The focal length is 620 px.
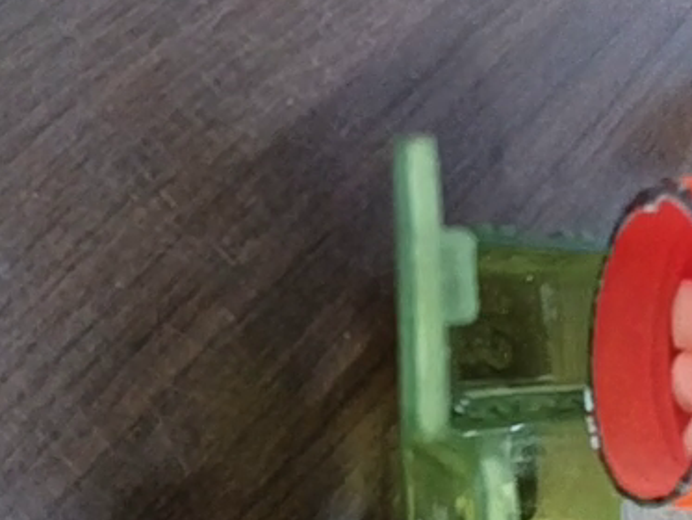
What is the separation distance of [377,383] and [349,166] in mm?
41

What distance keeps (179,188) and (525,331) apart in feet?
0.219

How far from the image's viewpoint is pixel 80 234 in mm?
100

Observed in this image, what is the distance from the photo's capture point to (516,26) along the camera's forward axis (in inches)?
5.58

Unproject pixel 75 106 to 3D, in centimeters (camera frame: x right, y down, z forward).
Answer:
(-4.9, -2.7, 10.3)

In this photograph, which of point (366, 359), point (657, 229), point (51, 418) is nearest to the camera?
point (657, 229)

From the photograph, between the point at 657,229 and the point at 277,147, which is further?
the point at 277,147

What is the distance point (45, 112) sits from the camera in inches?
3.99

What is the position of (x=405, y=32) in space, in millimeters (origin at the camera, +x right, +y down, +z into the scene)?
(13, -50, 130)

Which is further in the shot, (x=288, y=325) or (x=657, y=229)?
(x=288, y=325)

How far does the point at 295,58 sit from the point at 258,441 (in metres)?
0.073

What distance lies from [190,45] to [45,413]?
71 mm

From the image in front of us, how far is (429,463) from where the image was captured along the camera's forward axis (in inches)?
2.86

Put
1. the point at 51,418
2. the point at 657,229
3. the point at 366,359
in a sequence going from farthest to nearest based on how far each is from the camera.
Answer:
1. the point at 366,359
2. the point at 51,418
3. the point at 657,229

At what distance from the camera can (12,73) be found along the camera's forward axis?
0.100 meters

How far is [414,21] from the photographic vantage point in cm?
13.1

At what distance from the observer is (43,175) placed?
0.326 ft

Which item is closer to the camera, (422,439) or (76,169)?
(422,439)

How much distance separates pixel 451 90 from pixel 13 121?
89 millimetres

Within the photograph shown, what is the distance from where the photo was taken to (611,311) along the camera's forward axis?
7.4cm

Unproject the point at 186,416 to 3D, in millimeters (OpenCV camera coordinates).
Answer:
(-27, 26, 100)

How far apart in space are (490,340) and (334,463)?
0.116ft

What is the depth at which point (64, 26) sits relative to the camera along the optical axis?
0.344ft
